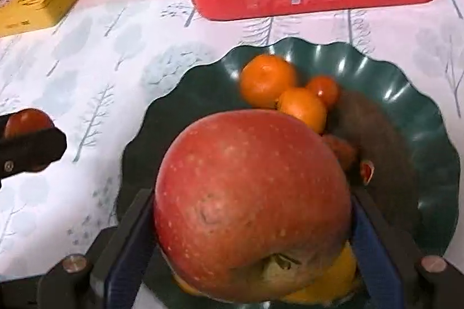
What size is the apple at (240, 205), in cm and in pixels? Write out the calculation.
Real span ≈ 6.1 cm
Edge pixels: (154, 205), (350, 205)
Span in the image = 350 - 154 = 196 px
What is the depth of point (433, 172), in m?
0.205
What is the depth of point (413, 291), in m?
0.067
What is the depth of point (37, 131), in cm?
14.4
